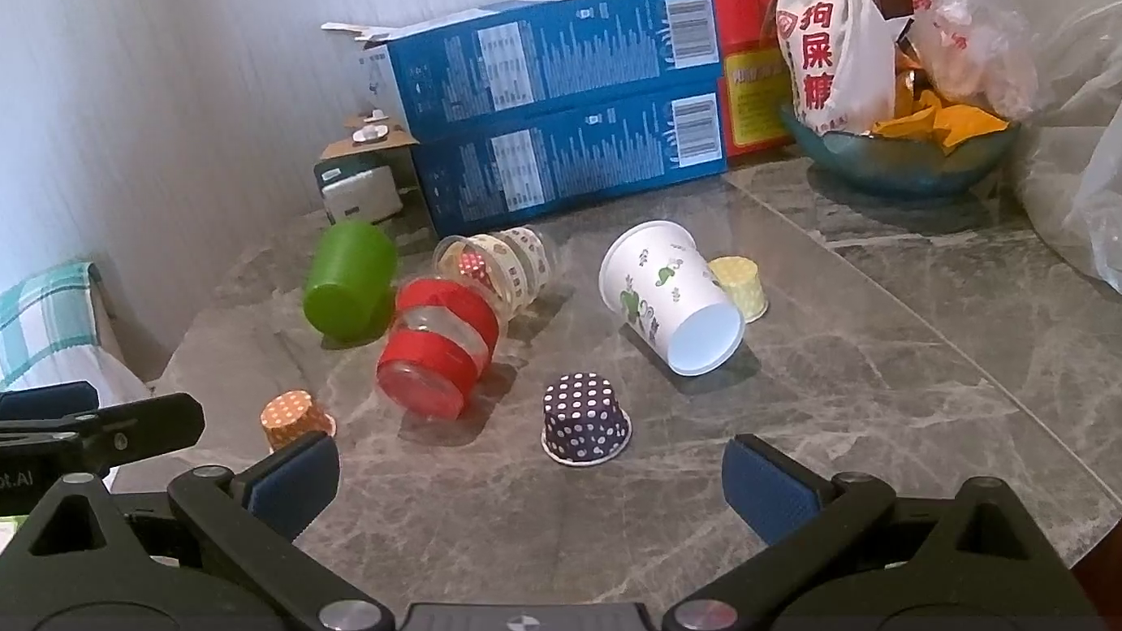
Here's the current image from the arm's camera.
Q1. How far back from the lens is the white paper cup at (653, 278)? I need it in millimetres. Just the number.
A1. 339

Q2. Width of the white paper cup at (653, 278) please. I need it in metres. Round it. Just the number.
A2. 0.06

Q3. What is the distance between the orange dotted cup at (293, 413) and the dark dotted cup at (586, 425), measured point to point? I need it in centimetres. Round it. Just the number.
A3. 18

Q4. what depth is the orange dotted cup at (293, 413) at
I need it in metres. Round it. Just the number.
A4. 0.35

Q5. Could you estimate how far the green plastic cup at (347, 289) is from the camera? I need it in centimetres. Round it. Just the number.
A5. 44

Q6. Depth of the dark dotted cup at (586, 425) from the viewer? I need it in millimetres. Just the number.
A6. 295

